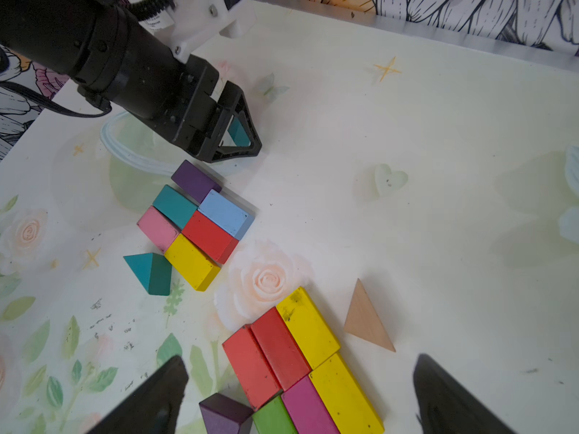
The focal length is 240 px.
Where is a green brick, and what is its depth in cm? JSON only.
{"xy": [273, 416], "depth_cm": 20.0}
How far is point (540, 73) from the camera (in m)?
0.243
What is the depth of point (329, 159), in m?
0.270
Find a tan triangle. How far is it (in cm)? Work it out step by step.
Pixel: (366, 323)
Edge pixels: (344, 331), (377, 314)
Span in pixels = √((377 − 344)² + (331 − 314)²) = 37 px
Real span ≈ 2.9 cm
Depth = focal length × real span ÷ span in pixels = 240 × 2.9 ÷ 37 = 18.8 cm
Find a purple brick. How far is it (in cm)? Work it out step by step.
Pixel: (194, 180)
Edge pixels: (187, 194), (204, 172)
Span in pixels = √((204 − 187)² + (194 − 172)²) = 28 px
Real span ≈ 3.1 cm
Depth = focal length × real span ÷ span in pixels = 240 × 3.1 ÷ 28 = 26.6 cm
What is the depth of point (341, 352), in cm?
21.5
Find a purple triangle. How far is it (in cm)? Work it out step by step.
Pixel: (224, 413)
Edge pixels: (201, 413), (253, 413)
Span in pixels = 253 − 201 = 52 px
Real span ≈ 4.2 cm
Depth = focal length × real span ÷ span in pixels = 240 × 4.2 ÷ 52 = 19.4 cm
